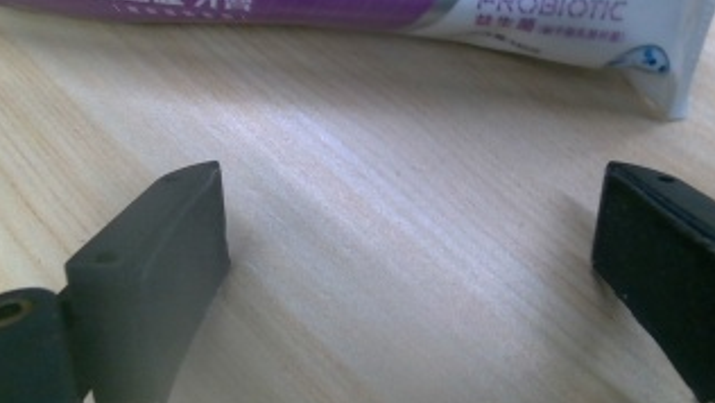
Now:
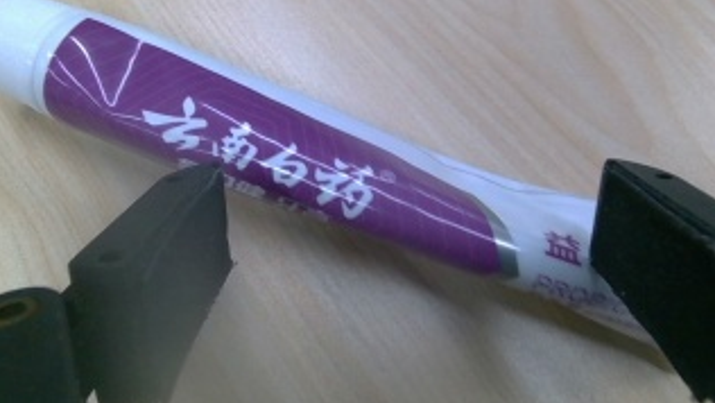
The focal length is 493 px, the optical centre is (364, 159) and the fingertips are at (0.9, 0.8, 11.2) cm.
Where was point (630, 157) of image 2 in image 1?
out of view
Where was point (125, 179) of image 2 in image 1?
[53, 54]
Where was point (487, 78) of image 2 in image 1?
out of view
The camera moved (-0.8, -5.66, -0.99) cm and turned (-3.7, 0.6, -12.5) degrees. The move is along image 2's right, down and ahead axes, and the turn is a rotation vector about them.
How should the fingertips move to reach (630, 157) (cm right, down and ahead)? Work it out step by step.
Same point in image 1: out of view, so can't triangulate
Estimated depth ≈ 14.6 cm
Right of the camera = (x - centre x) * depth / focal length = (630 - 364) * 14.6 / 493 = 7.9 cm
Down from the camera = (y - centre y) * depth / focal length = (157 - 159) * 14.6 / 493 = -0.1 cm
Offset = (right, down, depth) - fingertips = (7.9, -0.1, 14.6) - (0.9, 0.8, 11.2) = (7.0, -0.9, 3.4) cm
Would closing now pinch that exact spot? no
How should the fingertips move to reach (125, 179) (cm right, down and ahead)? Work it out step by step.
Same point in image 1: (53, 54)
Lens distortion: small
Without the rotation = (53, 54) rotated by (3.7, -0.6, 12.5) degrees = (74, -48)
Shift in y = -48 - 179 = -227 px
Pixels from centre = -48 - 159 = -207 px
Depth = (focal length * move down - pixels from centre * move ahead) / shift = (493 * (-5.66) - (-207) * (-0.99)) / (-227) = (-2790.38 - 204.93) / (-227) = -2995.31 / (-227) = 13.2 cm
Right of the camera = (x - centre x) * depth / focal length = (125 - 364) * 13.2 / 493 = -6.4 cm
Down from the camera = (y - centre y) * depth / focal length = (179 - 159) * 13.2 / 493 = 0.5 cm
Offset = (right, down, depth) - fingertips = (-6.4, 0.5, 13.2) - (0.9, 0.8, 11.2) = (-7.3, -0.3, 2.0) cm
Would closing now pinch that exact spot? no
